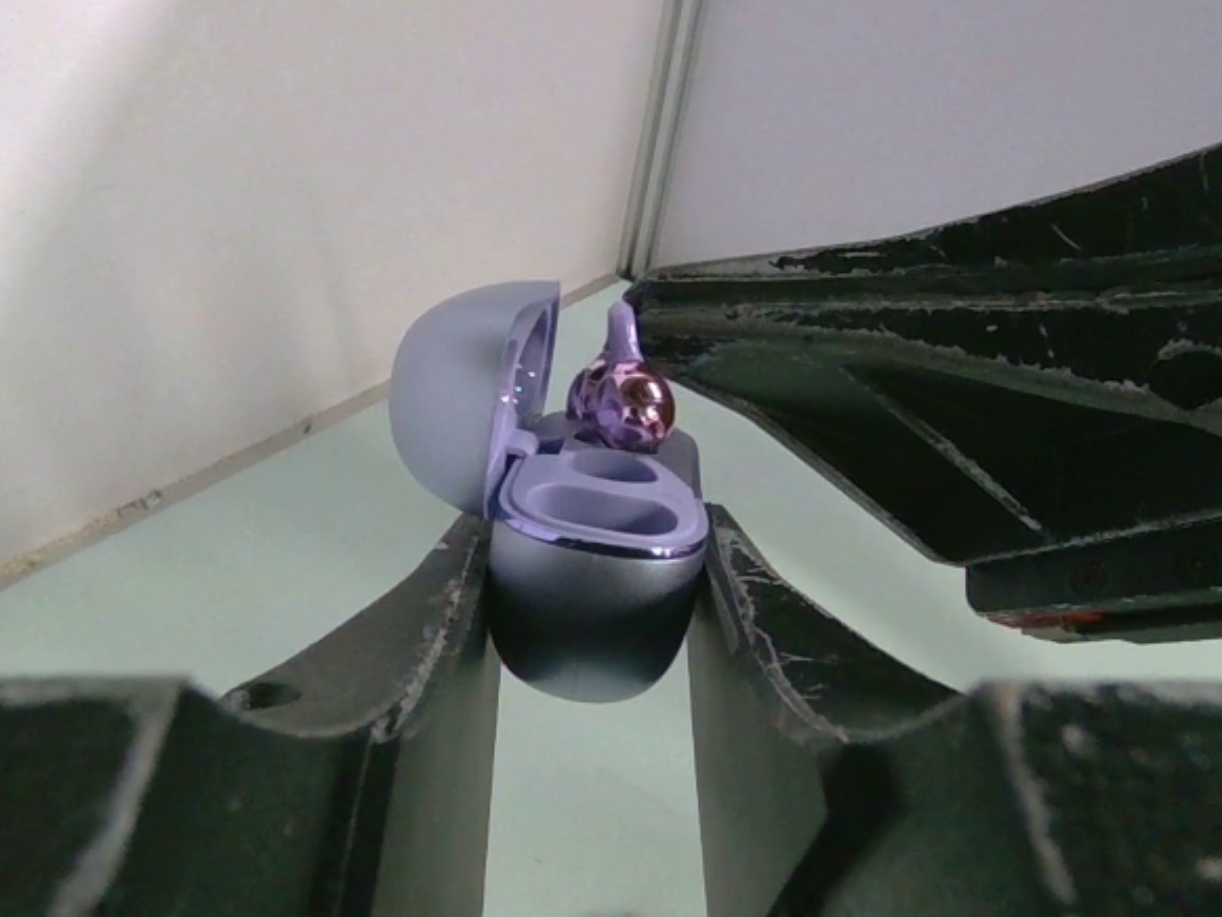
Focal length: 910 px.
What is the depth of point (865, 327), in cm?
13.6
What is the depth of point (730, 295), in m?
0.14
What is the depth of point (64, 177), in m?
0.50
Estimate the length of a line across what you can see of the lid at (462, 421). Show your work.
True size ≈ 3.0 cm
Edge pixels: (449, 504), (485, 286)
Apparent size = √((485 − 449)² + (504 − 286)²) = 221 px
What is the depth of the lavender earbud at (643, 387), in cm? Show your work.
True size ≈ 1.4 cm
Edge pixels: (592, 361), (675, 404)
Apparent size = √((675 − 592)² + (404 − 361)²) = 93 px
Distance = focal length × true size ÷ apparent size = 910 × 1.4 ÷ 93 = 13.7 cm
